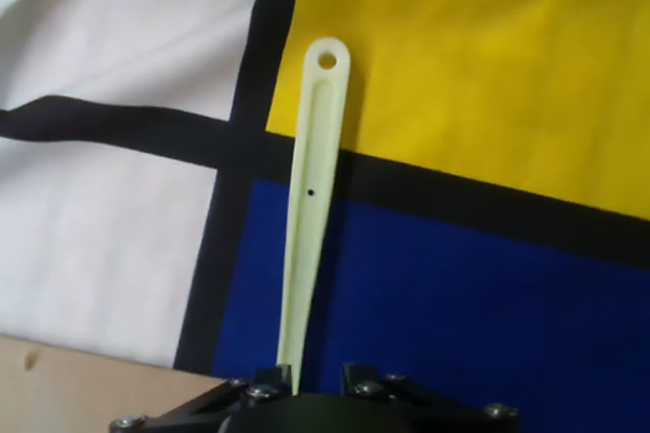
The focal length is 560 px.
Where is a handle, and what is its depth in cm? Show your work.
Location: (310, 187)
Endpoints: (288, 213), (327, 217)
Size in the image = √((327 - 288)² + (217 - 213)²) = 39 px
Physical size ≈ 2.1 cm
Distance from the camera = focal length × physical size / size in the image = 560 × 2.1 / 39 = 30.2 cm
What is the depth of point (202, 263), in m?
0.305
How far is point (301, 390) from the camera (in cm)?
30.6
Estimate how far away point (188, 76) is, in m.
0.297
